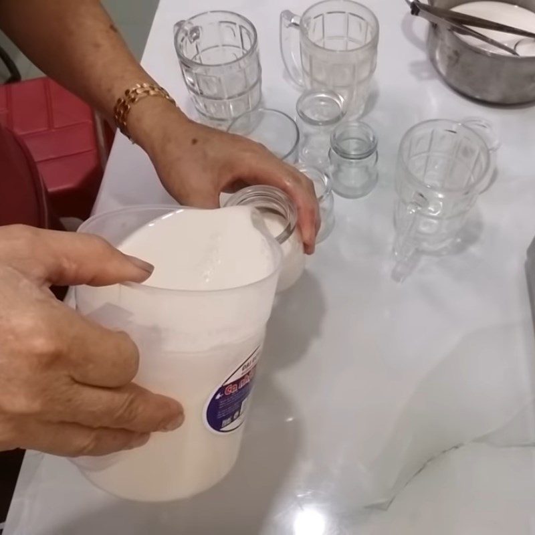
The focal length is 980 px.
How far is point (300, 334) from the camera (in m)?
0.858
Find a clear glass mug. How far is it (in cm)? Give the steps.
Pixel: (436, 187)
Opposite edges: (400, 281), (459, 122)
Size in the image = sqrt((459 - 400)^2 + (281 - 122)^2) = 170 px
Actual size: about 15.6 cm
Depth = focal length * actual size / size in the image = 980 * 15.6 / 170 = 89.9 cm
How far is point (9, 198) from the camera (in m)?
1.039
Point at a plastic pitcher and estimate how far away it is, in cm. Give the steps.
Pixel: (181, 368)
Opposite edges: (175, 208), (183, 497)
Size in the image = sqrt((183 - 175)^2 + (497 - 208)^2) = 289 px
Actual size: about 20.0 cm
Depth = focal length * actual size / size in the image = 980 * 20.0 / 289 = 67.8 cm
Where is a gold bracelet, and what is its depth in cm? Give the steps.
Pixel: (135, 98)
Opposite edges: (115, 119), (159, 85)
Size in the image = sqrt((159 - 115)^2 + (119 - 85)^2) = 56 px
Actual size: about 5.2 cm
Depth = focal length * actual size / size in the image = 980 * 5.2 / 56 = 91.0 cm
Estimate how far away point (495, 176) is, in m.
0.937
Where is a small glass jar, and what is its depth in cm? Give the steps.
Pixel: (277, 226)
Opposite edges: (257, 186), (299, 275)
Size in the image = sqrt((299 - 257)^2 + (275 - 186)^2) = 98 px
Actual size: about 7.8 cm
Depth = focal length * actual size / size in the image = 980 * 7.8 / 98 = 78.0 cm
